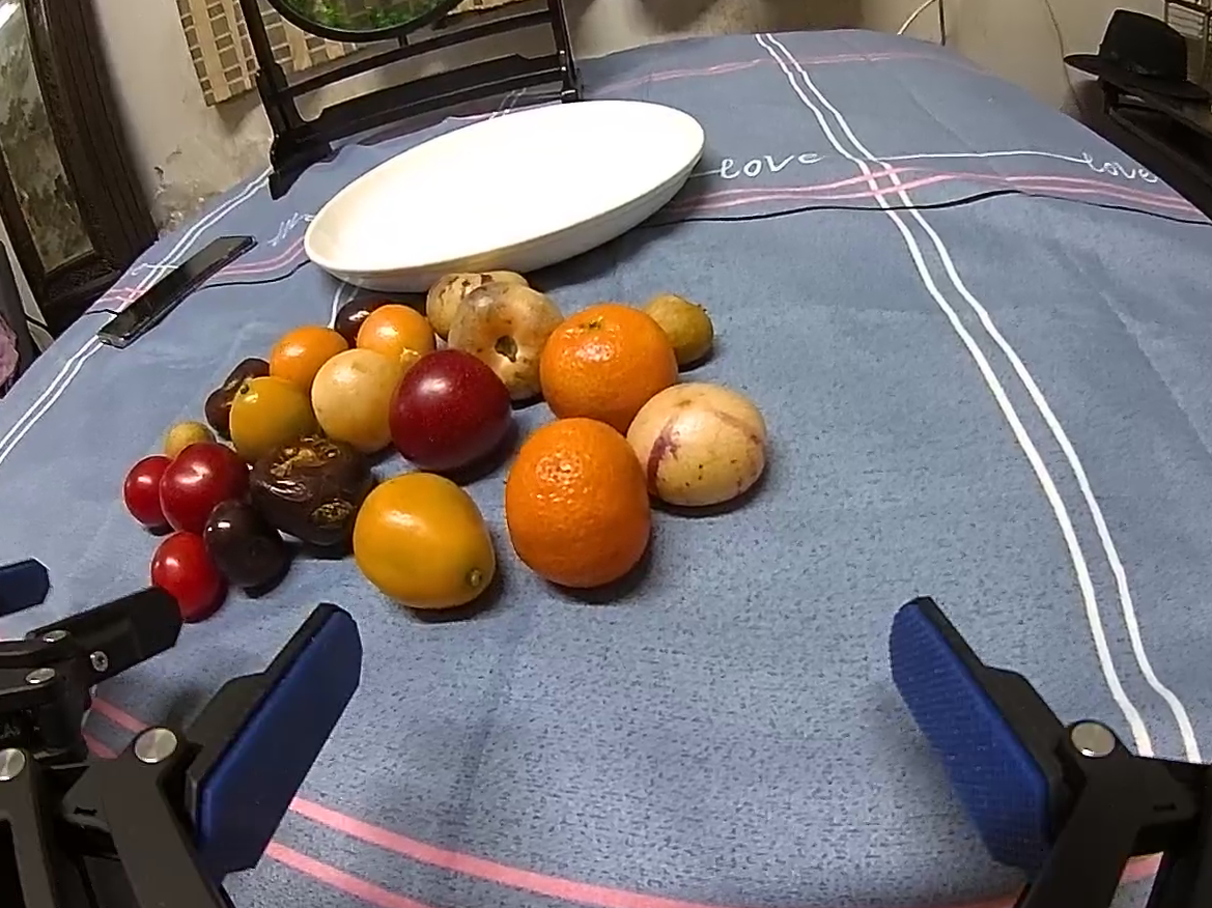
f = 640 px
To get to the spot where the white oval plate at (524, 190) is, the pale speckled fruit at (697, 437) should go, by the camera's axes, 88 mm left, 159 mm up and 225 mm forward.
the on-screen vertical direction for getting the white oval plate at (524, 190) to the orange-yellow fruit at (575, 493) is down
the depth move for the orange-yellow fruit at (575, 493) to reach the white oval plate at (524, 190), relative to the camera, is farther
